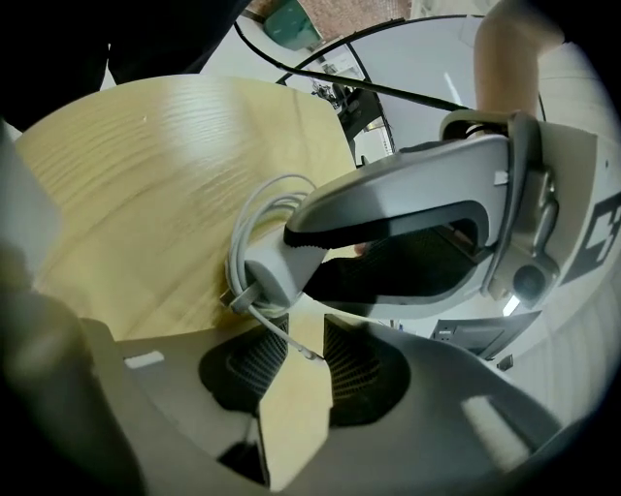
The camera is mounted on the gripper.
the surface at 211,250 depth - 8.3 cm
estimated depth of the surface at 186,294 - 6.7 cm
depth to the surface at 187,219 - 7.2 cm
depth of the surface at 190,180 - 7.2 cm
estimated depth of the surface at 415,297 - 8.8 cm
